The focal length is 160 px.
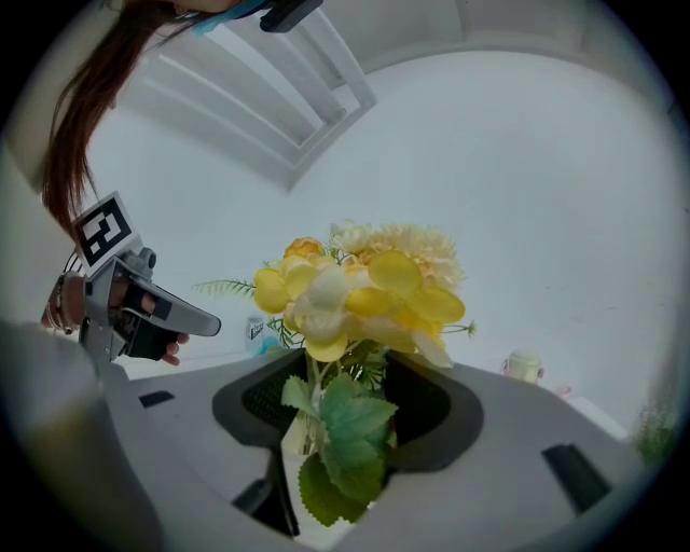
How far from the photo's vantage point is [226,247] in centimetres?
56.7

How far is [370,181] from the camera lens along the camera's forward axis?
0.57 meters

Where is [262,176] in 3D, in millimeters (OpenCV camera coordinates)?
(-417, -484, 690)

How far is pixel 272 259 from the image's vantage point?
2.454 feet

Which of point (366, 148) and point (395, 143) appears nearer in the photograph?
point (395, 143)

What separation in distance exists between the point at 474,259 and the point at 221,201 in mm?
904

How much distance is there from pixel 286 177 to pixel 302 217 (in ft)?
1.05

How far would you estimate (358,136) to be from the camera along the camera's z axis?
633mm

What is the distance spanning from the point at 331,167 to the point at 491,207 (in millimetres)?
660

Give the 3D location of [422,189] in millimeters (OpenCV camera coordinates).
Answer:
(243, -270, 462)

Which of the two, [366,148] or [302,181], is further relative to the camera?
[302,181]

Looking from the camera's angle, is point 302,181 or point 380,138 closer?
point 380,138

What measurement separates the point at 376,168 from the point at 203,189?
2.238 ft

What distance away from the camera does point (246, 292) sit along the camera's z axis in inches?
24.85

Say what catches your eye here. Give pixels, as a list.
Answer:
- smooth white vase (292, 444)

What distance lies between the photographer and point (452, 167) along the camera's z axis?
415 millimetres

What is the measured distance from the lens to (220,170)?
0.52 meters

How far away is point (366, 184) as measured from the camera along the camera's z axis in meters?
0.57
